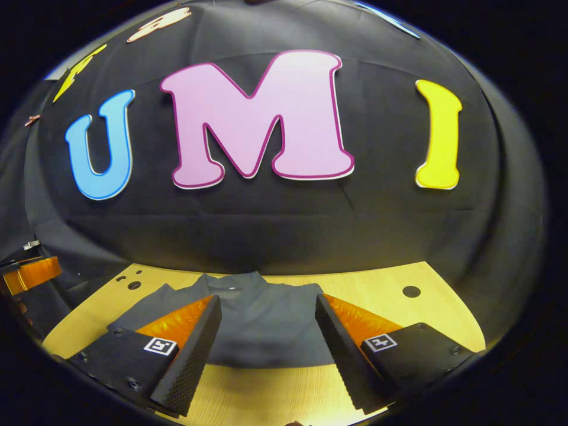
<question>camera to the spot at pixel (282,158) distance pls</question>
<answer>323 mm or so.</answer>
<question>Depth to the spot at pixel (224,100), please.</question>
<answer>It's 266 mm away.</answer>
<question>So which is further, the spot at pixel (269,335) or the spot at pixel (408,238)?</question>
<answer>The spot at pixel (408,238) is further.</answer>
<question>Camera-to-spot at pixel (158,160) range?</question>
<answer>Around 304 mm.</answer>
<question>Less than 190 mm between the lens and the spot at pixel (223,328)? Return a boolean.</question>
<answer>False</answer>
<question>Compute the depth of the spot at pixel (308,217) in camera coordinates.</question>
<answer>Around 393 mm.</answer>
